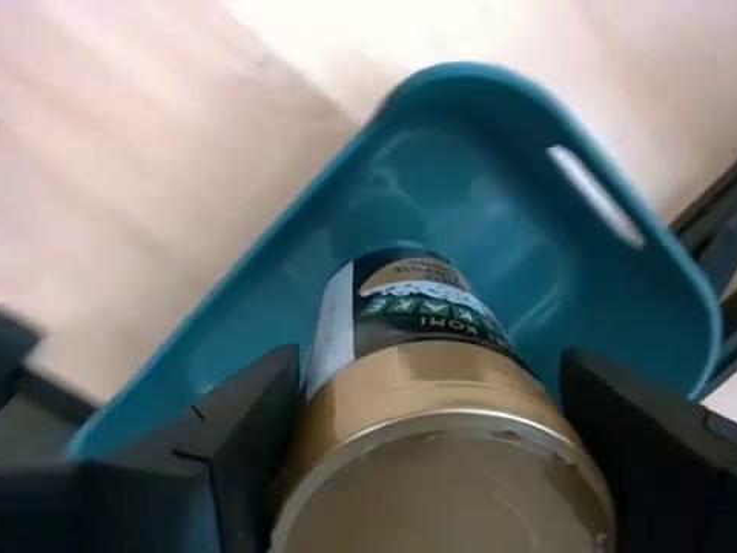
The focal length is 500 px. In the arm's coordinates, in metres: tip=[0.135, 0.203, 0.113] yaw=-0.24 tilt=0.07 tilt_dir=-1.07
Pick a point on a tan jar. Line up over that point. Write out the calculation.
Tan jar: pixel (423, 415)
Spot straight below the gripper: (438, 363)
Offset right in the image ≈ -0.007 m
Offset up in the image ≈ 0.015 m (as if seen from straight overhead; perspective puts the point's pixel below the landing spot)
Image right, in the arm's axes = (cos(yaw), sin(yaw)) = (cos(-0.24), sin(-0.24)) = (0.971, -0.238)
Image up, in the arm's axes = (-sin(yaw), cos(yaw)) = (0.238, 0.971)
Move = offset right · image right + offset up · image up = -0.007 · (0.971, -0.238) + 0.015 · (0.238, 0.971) = (-0.003, 0.016) m
Goal = tip + move = (0.135, 0.203) + (-0.003, 0.016) = (0.132, 0.219) m
Length of the move = √((-0.003)² + 0.016²) = 0.016 m
Lined up before the move (within 0.02 m)? 0.016 < 0.02, so yes
